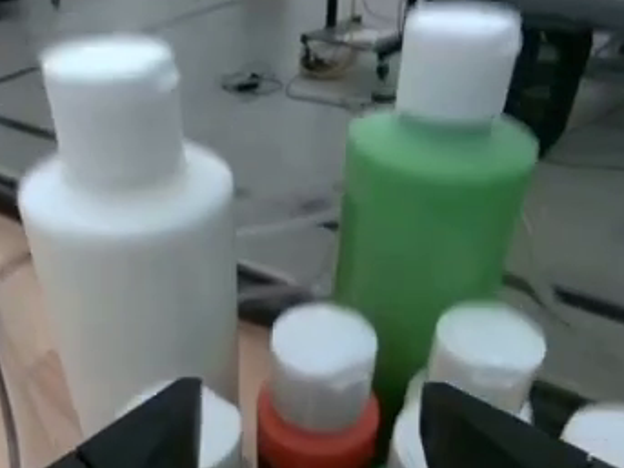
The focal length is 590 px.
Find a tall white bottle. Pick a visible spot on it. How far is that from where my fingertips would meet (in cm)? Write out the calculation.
Where the fingertips would meet: pixel (316, 404), depth ≈ 10.9 cm
Tall white bottle: pixel (128, 246), depth ≈ 12.1 cm
Ahead = object depth - fingertip depth = 12.1 - 10.9 = 1.2 cm
Right of the fingertips ≈ -3.7 cm
Down from the fingertips ≈ -3.0 cm
Distance = √(ahead² + right² + down²) = √(1.2² + (-3.7)² + (-3.0)²) = 4.9 cm
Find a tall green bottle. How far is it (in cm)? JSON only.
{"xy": [432, 210], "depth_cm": 14.6}
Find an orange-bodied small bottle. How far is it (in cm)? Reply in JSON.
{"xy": [317, 410], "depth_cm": 14.8}
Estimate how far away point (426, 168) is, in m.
0.143
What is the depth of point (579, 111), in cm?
283.6
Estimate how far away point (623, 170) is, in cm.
235.8
